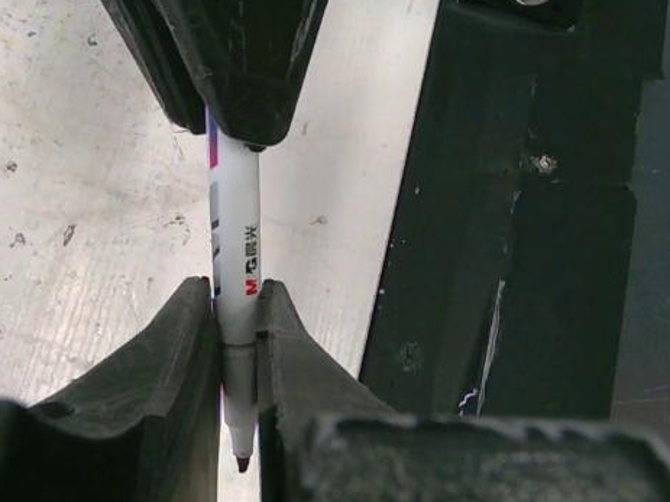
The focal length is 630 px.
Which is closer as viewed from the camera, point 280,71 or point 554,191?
point 280,71

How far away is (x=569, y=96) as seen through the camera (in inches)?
14.50

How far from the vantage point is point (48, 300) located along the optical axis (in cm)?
28.8

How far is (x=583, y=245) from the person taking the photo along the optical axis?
14.03 inches

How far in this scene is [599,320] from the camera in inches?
13.88

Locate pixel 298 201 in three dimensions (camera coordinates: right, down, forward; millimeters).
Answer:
(-19, -26, 324)

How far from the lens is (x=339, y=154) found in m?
0.333

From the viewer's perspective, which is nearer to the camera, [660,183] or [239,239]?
[239,239]

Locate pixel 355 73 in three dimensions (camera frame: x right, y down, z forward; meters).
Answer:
(0.010, -0.097, 0.342)

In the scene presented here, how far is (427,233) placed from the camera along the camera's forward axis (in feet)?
1.107

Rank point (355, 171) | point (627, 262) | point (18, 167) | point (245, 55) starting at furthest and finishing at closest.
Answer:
point (627, 262) > point (355, 171) > point (18, 167) > point (245, 55)

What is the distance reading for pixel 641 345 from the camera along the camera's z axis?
0.357m

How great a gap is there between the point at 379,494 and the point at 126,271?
286mm

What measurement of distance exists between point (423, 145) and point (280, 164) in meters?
0.079

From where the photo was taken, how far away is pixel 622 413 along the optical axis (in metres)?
0.349

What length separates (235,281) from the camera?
12.6 centimetres

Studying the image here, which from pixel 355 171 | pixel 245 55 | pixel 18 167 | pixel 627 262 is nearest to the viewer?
pixel 245 55

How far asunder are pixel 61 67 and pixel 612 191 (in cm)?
30.6

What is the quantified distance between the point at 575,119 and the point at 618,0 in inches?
3.31

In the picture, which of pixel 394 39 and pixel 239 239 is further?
pixel 394 39

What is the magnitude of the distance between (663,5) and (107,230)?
0.351 meters

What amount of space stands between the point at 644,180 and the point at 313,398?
34.5cm

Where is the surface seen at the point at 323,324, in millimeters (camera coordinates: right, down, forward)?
(-7, 37, 319)
